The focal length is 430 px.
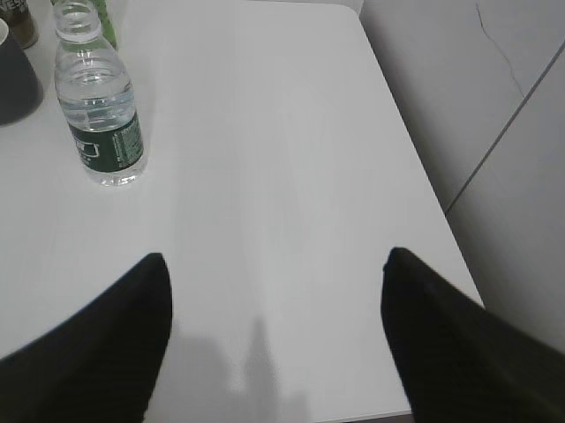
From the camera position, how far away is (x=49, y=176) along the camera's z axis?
1.363 feet

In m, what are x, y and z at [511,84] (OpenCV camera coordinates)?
(0.216, -0.106, 0.417)

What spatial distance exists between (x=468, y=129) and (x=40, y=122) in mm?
459

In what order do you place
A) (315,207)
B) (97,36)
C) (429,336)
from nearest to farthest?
(429,336), (97,36), (315,207)

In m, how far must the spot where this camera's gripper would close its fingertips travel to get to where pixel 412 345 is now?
0.04

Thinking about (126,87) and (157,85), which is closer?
(126,87)

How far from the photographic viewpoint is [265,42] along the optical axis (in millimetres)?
594

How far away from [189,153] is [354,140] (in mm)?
186

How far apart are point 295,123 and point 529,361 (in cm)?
44.8

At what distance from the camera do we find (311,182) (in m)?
0.45

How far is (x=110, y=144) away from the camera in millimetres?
370

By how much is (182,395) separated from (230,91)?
13.46 inches

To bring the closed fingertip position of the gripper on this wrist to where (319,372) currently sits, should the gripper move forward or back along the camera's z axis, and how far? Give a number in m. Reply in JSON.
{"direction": "forward", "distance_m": 0.214}

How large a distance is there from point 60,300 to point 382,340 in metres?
0.26

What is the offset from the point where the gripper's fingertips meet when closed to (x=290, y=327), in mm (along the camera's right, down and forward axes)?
(6, 82, 233)

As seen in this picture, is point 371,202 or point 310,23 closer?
point 371,202

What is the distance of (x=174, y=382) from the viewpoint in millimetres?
318

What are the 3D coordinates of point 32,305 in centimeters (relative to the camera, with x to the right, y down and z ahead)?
(-19.6, 8.6, 34.0)

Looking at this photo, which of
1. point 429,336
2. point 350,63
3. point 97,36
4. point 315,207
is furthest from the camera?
point 350,63

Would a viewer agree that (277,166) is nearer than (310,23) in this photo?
Yes

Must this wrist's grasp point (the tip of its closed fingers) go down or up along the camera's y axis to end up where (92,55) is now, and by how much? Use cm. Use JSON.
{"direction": "up", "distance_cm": 13.1}

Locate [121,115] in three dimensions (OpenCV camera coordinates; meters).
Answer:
(-0.135, -0.066, 0.360)

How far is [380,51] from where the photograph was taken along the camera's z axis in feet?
2.30

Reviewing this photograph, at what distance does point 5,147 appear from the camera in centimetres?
43.0

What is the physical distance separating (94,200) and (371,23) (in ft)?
1.79

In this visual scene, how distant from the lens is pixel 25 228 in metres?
0.38

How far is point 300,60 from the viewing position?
0.58 metres
